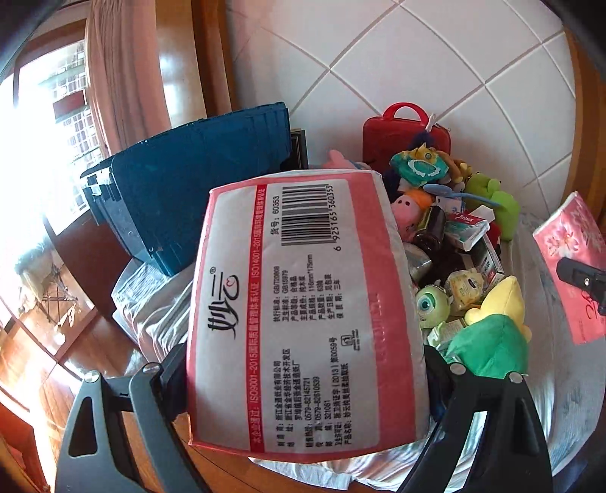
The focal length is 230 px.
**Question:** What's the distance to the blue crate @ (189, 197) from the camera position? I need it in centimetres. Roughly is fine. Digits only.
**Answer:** 43

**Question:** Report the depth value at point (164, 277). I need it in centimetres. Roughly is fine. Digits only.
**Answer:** 48

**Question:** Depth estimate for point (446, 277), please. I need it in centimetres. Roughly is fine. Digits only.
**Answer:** 34

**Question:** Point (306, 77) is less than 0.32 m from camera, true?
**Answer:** no

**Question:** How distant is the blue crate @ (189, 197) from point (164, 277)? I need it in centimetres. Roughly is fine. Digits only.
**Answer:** 20

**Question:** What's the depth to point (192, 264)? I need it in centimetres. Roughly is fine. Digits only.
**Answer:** 50

